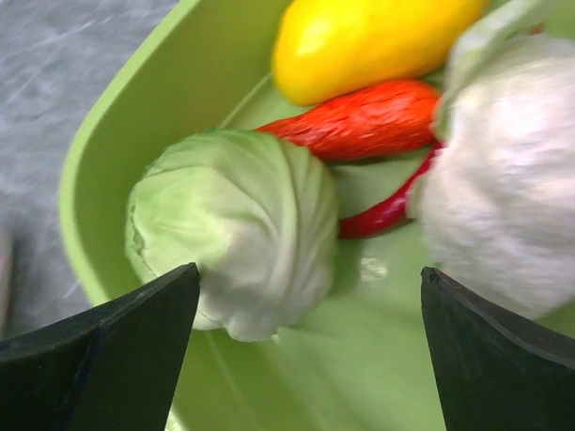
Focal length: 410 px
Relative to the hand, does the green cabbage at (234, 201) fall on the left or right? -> left
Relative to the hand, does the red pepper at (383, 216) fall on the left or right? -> right
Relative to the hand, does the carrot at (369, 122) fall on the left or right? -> right
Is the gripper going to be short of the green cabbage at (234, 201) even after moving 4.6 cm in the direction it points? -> No
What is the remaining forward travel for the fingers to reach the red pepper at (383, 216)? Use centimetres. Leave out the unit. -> 6.0
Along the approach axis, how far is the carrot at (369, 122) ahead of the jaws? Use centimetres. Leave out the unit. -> 8.7
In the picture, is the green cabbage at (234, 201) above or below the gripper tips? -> Above
